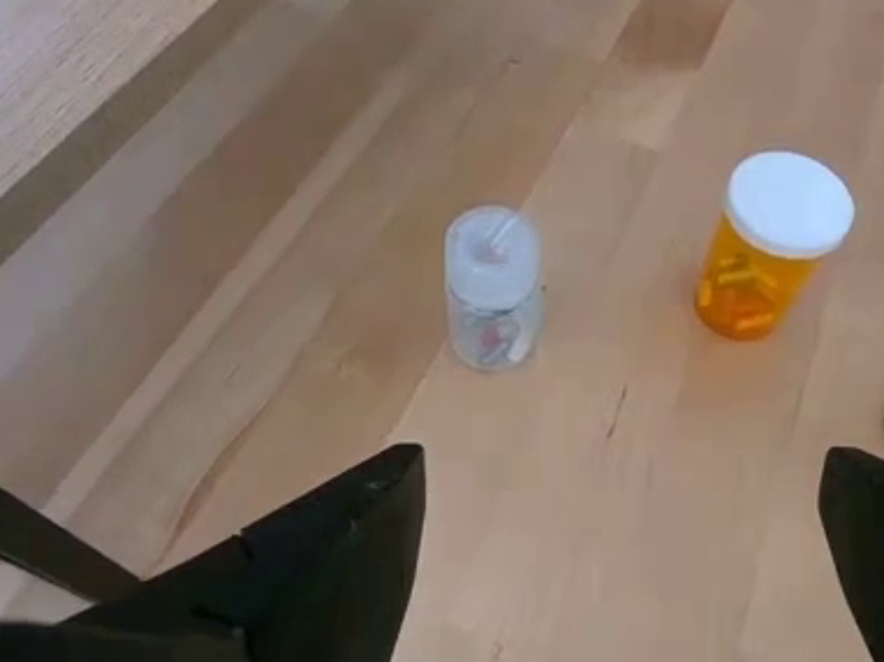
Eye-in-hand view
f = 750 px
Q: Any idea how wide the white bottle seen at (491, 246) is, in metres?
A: 0.031 m
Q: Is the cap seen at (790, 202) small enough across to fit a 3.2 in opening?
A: yes
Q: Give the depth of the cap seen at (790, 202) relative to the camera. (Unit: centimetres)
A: 26.8 cm
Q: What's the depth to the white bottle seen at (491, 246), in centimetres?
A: 25.4 cm
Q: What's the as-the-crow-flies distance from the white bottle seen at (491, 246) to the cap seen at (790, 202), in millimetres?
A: 108 mm
